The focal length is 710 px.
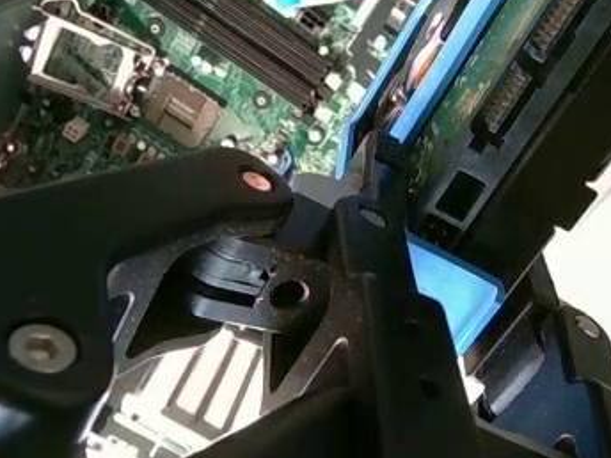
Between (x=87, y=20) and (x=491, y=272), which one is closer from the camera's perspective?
(x=491, y=272)

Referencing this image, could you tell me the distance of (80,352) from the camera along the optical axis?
0.070m

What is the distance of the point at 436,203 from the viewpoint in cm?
12.6

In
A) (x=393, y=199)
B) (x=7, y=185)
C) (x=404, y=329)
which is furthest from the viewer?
(x=7, y=185)

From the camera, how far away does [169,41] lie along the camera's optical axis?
443mm

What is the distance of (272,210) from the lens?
0.110 meters

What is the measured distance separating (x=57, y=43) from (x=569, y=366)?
405 mm

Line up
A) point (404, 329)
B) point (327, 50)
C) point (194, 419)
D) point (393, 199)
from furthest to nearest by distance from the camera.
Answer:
point (194, 419)
point (327, 50)
point (393, 199)
point (404, 329)

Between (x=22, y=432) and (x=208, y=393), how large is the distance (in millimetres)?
428

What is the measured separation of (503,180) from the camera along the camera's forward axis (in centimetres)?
11.9

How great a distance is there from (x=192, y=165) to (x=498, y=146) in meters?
0.050

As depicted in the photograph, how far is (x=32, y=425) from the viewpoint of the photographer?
65 millimetres

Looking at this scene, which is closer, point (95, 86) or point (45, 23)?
point (45, 23)

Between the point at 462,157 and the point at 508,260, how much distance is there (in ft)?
0.071

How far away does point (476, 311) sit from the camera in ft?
0.421

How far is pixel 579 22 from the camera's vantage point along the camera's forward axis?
0.105 metres

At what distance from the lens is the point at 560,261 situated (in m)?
0.474

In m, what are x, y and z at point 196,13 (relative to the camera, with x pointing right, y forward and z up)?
(-0.062, 0.424, 0.125)

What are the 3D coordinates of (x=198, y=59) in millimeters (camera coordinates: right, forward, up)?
(-63, 436, 102)

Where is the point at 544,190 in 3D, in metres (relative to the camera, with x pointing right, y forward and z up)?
(0.041, 0.118, 0.007)

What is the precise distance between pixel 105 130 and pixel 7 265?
1.387ft

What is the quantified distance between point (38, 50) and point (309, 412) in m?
0.409
